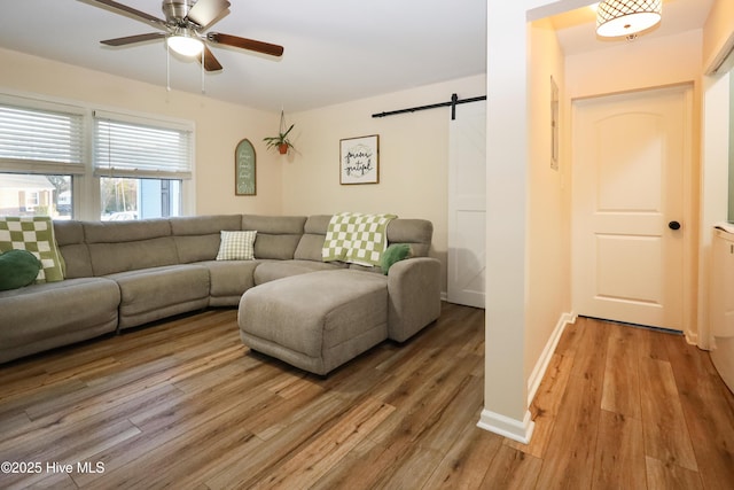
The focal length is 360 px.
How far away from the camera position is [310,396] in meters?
1.96

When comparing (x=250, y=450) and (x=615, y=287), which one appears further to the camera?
(x=615, y=287)

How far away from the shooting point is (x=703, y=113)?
2.42m

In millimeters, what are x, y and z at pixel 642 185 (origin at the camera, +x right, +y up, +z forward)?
(2233, 483, 2898)

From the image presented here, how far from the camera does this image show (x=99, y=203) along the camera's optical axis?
140 inches

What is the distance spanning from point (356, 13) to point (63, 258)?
9.93ft

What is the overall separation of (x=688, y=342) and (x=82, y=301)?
439 centimetres

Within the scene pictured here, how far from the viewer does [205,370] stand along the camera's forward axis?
227cm

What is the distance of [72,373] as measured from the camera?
2205mm

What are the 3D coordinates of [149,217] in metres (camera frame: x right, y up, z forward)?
(-2.44, 0.31, 4.01)

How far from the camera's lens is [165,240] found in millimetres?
3727

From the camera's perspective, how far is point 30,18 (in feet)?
8.02

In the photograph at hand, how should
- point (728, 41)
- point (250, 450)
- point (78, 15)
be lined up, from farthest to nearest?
point (78, 15)
point (728, 41)
point (250, 450)

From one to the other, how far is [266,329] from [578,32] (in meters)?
3.00

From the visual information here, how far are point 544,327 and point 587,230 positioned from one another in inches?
55.3

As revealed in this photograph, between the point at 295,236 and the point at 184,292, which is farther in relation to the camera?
the point at 295,236

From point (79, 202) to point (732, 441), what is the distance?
4.93 m

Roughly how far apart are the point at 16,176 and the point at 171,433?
3.01 metres

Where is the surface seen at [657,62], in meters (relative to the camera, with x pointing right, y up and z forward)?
(2.16, 1.35, 2.66)

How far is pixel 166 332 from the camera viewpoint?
2932 millimetres

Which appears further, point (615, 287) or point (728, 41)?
point (615, 287)

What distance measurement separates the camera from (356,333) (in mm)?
2311

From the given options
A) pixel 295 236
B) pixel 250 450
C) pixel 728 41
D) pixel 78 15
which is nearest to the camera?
pixel 250 450
